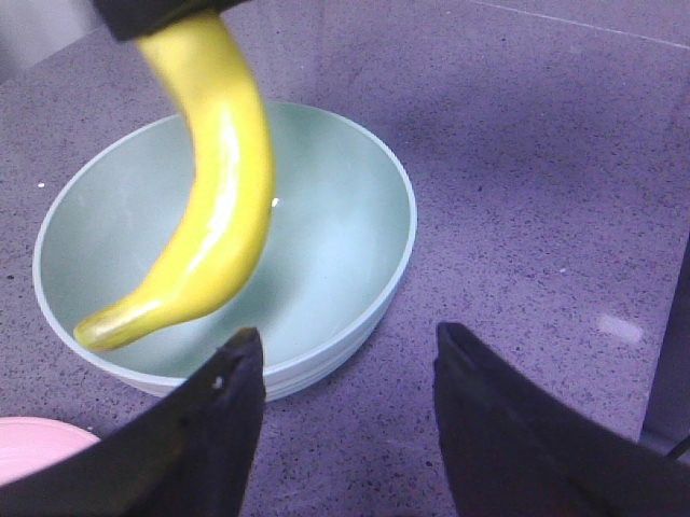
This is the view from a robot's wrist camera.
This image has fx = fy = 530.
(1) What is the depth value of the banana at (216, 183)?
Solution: roughly 18.9 centimetres
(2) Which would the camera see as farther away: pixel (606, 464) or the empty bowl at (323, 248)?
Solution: the empty bowl at (323, 248)
